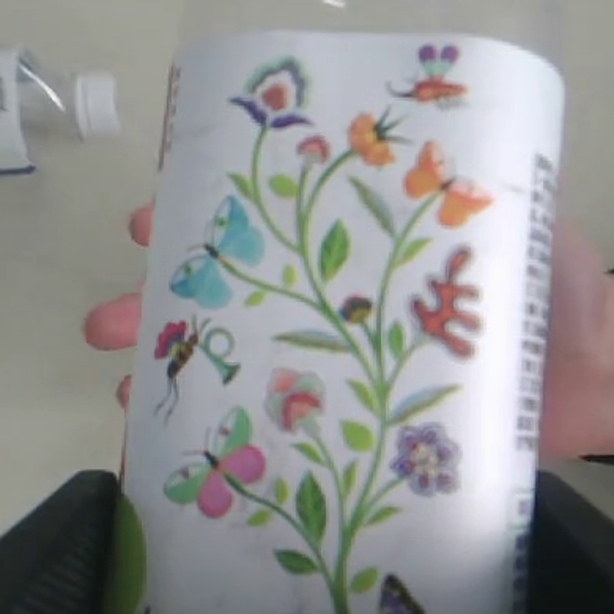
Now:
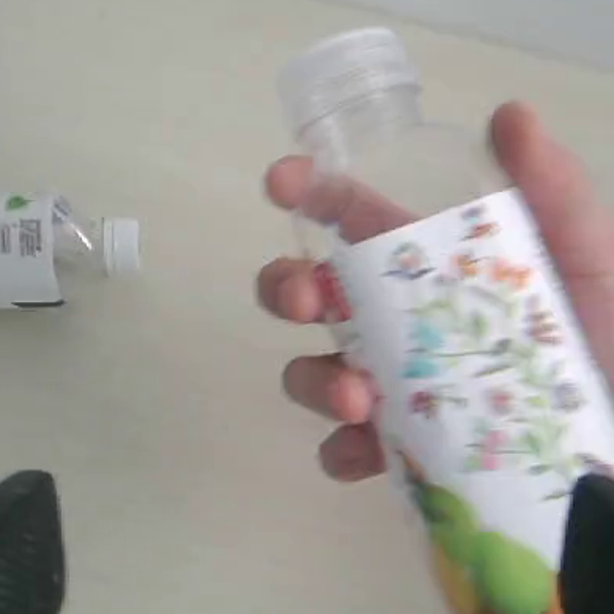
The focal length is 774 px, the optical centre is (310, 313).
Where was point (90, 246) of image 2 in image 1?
[60, 105]
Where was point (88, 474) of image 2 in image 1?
[76, 355]
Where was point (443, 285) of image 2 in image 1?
moved
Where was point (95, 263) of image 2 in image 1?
[67, 124]
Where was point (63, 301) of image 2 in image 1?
[33, 166]
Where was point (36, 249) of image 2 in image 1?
[0, 109]
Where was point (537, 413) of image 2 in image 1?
moved
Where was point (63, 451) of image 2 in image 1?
[47, 331]
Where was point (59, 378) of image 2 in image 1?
[37, 254]
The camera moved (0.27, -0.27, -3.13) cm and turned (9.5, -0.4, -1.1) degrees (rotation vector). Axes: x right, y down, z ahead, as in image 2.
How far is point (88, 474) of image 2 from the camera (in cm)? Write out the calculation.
In image 1: (76, 355)
Lens distortion: small
Without the rotation = (76, 355) rotated by (-9.5, 0.4, 1.1) degrees = (75, 481)
Parallax in x = 75 - 88 = -13 px
Pixels from centre = 75 - 310 = -235 px
Depth = (focal length · move right - pixels from centre · move ahead) / parallax = (774 · 0.27 - (-235) · (-3.13)) / (-13) = (208.98 - 735.55) / (-13) = -526.57 / (-13) = 40.5 cm
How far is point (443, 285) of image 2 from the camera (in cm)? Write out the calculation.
In image 1: it moved, so can't triangulate
Depth ≈ 17.7 cm
